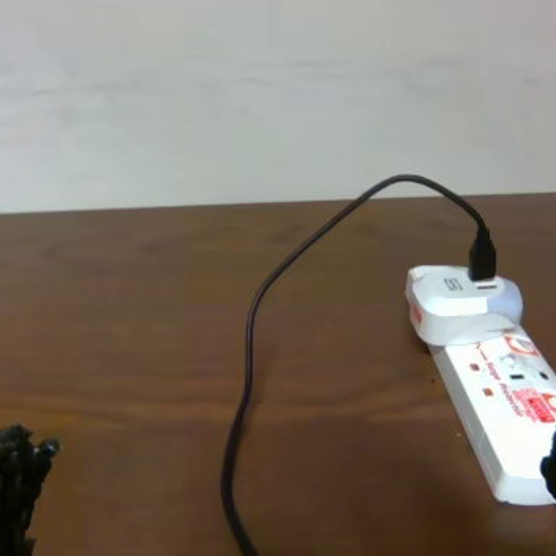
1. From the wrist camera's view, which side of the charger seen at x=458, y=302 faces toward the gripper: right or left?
Left
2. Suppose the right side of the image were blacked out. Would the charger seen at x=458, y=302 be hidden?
Yes
